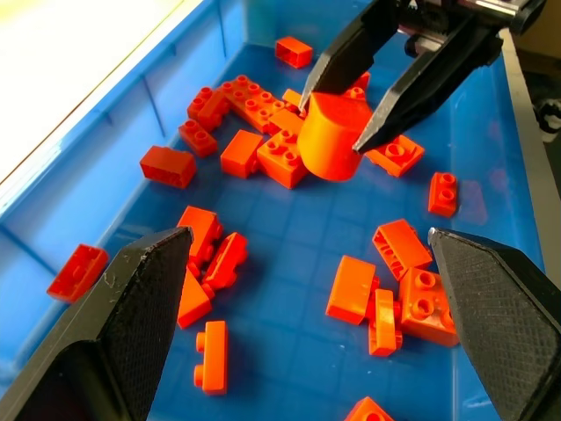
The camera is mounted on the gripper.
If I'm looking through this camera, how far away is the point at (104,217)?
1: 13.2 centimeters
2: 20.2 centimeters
2: 20.2 centimeters
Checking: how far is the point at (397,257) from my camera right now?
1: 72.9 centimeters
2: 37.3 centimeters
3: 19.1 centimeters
3: 19.1 centimeters
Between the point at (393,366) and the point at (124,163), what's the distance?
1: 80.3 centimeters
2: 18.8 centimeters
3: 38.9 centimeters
2: 18.8 centimeters
